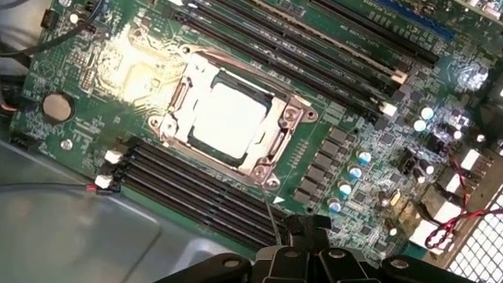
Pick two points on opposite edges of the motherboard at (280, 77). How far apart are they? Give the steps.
Physical size ≈ 32.3 cm
Opposite edges: (27, 77), (494, 77)
Size in pixels = 494 − 27 = 467 px
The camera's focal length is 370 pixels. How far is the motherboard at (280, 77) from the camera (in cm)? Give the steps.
Depth = focal length × physical size / size in pixels = 370 × 32.3 / 467 = 25.6 cm
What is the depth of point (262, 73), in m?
0.24
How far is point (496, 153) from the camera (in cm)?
23.2
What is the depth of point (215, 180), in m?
0.26
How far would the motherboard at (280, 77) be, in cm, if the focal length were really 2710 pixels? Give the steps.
Depth = focal length × physical size / size in pixels = 2710 × 32.3 / 467 = 187.4 cm
